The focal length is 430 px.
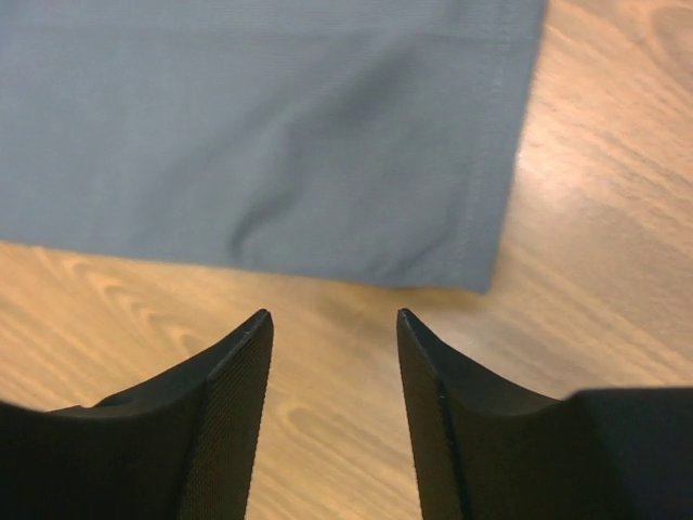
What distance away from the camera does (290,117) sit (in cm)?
17.3

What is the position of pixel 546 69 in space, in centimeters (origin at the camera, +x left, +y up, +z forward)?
(-7.0, 6.9, 15.0)

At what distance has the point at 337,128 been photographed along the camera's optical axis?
0.170 meters

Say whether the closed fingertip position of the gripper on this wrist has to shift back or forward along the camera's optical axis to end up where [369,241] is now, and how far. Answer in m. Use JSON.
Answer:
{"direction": "forward", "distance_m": 0.030}

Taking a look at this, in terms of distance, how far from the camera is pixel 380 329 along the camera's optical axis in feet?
0.622

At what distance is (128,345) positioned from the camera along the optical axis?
22.2cm

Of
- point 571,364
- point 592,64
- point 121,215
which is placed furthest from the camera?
point 121,215

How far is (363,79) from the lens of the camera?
0.163 m

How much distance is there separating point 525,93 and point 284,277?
0.402 ft

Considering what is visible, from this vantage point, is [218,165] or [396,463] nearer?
[218,165]

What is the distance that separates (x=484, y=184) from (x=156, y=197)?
0.475ft

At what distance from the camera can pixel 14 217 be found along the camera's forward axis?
21.6 centimetres

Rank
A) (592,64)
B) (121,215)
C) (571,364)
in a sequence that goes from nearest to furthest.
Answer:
(592,64) → (571,364) → (121,215)

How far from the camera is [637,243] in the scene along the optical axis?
0.158m

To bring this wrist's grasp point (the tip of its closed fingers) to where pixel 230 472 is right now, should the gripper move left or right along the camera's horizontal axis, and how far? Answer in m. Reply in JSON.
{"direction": "left", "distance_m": 0.021}

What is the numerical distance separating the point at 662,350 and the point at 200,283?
20.0 cm

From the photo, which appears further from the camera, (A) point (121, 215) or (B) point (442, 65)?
(A) point (121, 215)

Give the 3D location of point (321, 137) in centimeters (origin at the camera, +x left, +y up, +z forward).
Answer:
(1.2, 5.1, 17.2)

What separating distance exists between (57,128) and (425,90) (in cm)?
17.0

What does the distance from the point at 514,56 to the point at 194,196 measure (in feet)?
0.466

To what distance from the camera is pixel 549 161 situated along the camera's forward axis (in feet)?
0.517

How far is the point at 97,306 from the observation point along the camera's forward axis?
21.9 centimetres

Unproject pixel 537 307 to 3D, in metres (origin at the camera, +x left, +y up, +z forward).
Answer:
(-0.077, -0.018, 0.172)

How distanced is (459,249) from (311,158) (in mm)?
71

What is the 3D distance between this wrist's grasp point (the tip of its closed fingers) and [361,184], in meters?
0.058

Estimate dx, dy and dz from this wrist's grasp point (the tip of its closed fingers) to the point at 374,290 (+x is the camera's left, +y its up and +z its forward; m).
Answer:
(-0.017, 0.007, 0.036)

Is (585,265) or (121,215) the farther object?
(121,215)
